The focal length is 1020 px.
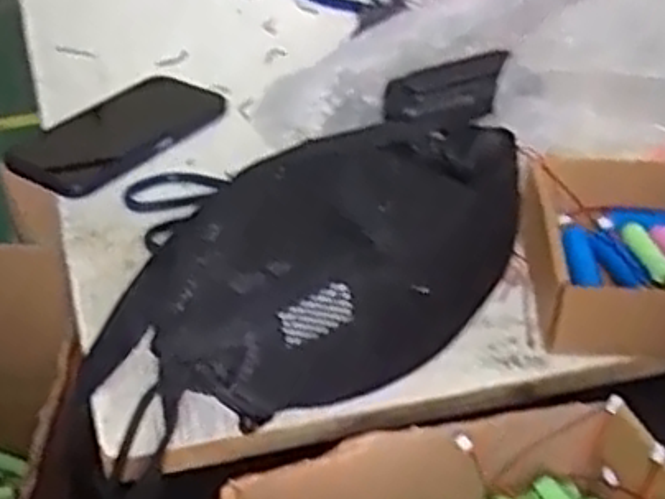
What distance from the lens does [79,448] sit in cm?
54.9

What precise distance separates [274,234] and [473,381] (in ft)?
0.45

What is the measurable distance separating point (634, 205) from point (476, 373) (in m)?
0.19

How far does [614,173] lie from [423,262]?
0.20 m

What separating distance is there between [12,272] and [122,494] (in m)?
0.39

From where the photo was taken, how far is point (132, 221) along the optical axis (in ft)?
2.25

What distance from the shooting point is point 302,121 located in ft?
2.53

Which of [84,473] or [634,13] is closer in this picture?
[84,473]

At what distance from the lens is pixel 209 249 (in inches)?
22.13

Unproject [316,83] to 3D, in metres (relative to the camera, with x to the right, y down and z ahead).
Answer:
(-0.012, -0.125, 0.773)

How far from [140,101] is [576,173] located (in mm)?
348

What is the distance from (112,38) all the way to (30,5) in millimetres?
102

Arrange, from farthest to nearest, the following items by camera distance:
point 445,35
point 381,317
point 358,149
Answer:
1. point 445,35
2. point 358,149
3. point 381,317

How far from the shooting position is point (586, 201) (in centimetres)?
69.3

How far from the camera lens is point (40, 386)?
85.9cm

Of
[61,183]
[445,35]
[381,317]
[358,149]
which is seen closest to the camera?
[381,317]

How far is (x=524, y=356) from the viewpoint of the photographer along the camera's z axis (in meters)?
0.58

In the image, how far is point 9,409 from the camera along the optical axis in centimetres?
85.5

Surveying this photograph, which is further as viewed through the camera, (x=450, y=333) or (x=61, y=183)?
(x=61, y=183)

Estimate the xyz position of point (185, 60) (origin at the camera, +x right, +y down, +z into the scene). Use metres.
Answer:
(-0.128, -0.165, 0.900)

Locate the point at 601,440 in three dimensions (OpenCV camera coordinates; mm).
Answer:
(134, 95, 500)

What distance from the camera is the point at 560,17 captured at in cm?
77.8

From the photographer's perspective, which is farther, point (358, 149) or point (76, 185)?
point (76, 185)
